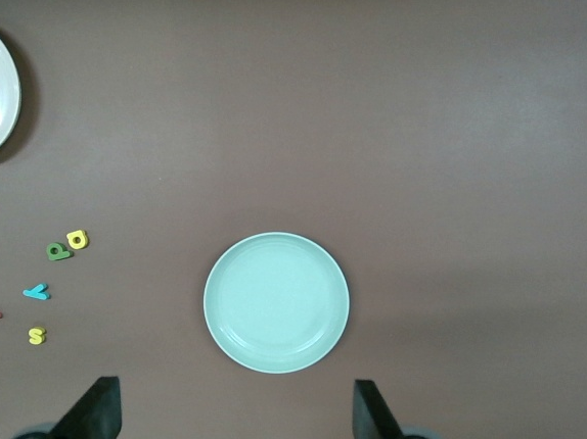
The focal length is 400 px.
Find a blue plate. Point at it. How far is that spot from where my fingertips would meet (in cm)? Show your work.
Where the fingertips would meet: at (240, 388), depth ≈ 16.4 cm
Blue plate: at (276, 289), depth ≈ 55.5 cm
Forward = object depth − fingertip depth = 55.5 − 16.4 = 39.1 cm
Right of the fingertips ≈ 2.5 cm
Down from the fingertips ≈ 0.3 cm
Distance = √(forward² + right² + down²) = √(39.1² + 2.5² + 0.3²) = 39.2 cm
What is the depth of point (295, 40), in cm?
51.4
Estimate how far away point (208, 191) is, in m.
0.545
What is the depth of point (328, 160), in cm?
53.2
